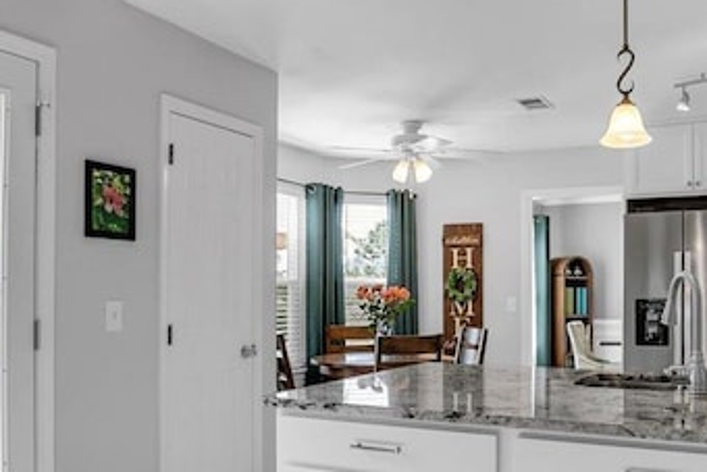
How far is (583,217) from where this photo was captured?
8315 mm

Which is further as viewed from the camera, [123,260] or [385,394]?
[123,260]

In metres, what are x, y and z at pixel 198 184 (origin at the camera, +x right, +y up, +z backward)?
(-0.73, 0.24, -3.67)

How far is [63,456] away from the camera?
291 cm

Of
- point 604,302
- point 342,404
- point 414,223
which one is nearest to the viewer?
point 342,404

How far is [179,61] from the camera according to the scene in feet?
11.8

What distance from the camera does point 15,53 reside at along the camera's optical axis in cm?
283

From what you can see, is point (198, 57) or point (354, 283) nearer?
point (198, 57)

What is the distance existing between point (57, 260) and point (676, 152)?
4.14 meters

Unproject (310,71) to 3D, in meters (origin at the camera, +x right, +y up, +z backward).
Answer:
(-0.23, 0.90, -4.32)

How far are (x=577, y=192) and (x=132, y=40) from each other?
157 inches

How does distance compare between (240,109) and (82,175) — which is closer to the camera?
(82,175)

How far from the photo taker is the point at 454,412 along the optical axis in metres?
2.04

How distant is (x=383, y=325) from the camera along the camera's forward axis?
6.15 m

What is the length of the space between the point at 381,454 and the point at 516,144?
4392 millimetres

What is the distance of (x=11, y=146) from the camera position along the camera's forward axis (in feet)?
9.16

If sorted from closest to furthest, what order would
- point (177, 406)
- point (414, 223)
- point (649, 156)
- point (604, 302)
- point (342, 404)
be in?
point (342, 404) < point (177, 406) < point (649, 156) < point (414, 223) < point (604, 302)

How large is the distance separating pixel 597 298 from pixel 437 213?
8.19ft

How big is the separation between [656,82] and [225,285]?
8.74 feet

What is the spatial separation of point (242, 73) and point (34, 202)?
1485mm

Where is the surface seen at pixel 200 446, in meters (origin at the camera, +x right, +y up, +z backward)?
(-0.73, -1.00, -3.60)

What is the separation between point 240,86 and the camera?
13.1 ft

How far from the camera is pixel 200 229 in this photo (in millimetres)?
3677
